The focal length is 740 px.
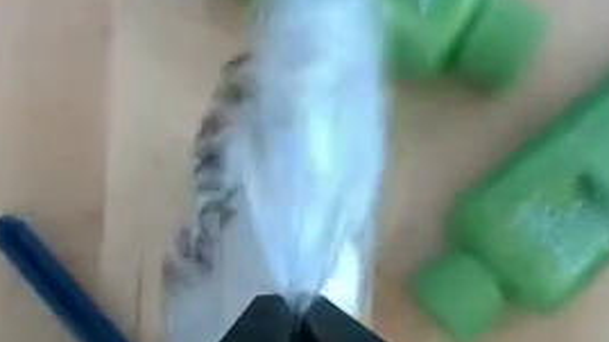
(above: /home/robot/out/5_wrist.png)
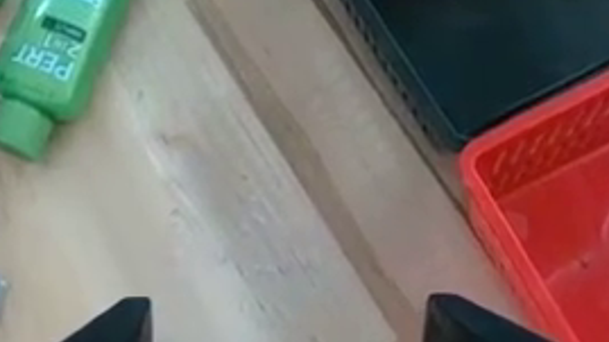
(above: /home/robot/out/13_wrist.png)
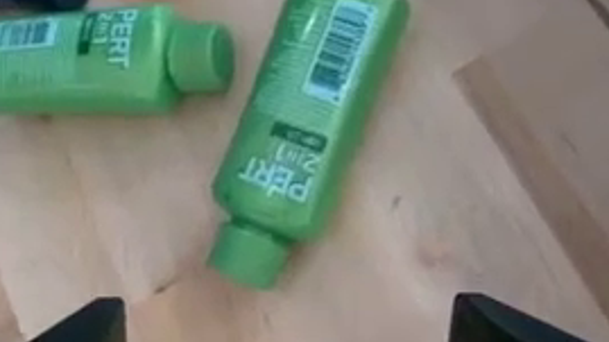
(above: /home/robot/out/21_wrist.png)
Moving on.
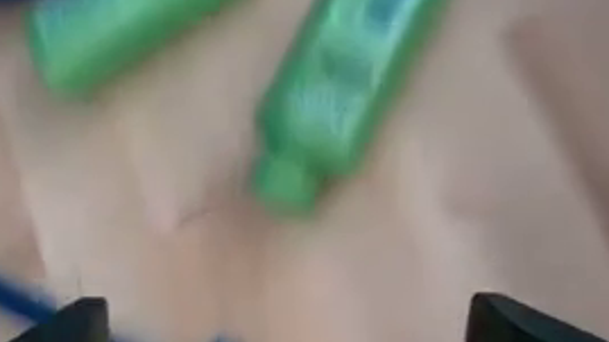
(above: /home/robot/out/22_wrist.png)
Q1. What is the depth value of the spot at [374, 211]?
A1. Its depth is about 9.5 inches.

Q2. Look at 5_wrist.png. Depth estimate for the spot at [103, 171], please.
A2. 8.5 inches.

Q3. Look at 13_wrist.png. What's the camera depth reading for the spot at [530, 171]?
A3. 10.4 inches from the camera.

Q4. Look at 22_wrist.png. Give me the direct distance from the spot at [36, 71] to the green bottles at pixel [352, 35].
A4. Roughly 5.3 inches.

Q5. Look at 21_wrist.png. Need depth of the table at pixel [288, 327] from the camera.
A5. About 9.2 inches.

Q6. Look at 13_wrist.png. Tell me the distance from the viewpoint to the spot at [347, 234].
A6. I'd estimate 10.7 inches.

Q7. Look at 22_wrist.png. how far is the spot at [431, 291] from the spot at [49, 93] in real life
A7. About 6.5 inches apart.

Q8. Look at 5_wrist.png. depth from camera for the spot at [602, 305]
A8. Close to 7.8 inches.

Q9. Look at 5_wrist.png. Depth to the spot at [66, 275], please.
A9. It's roughly 7.9 inches from the lens.

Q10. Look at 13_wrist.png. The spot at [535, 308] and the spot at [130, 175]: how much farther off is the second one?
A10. My estimate is 2.2 inches.

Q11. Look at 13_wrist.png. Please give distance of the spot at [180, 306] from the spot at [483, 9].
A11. Just about 6.4 inches.

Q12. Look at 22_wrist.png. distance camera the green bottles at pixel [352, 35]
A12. It's about 9.0 inches away.

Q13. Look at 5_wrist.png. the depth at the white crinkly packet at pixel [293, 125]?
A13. About 4.9 inches.

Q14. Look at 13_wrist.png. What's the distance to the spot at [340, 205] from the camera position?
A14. 10.8 inches or so.

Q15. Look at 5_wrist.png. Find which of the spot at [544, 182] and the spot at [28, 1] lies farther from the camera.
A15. Probably the spot at [28, 1].

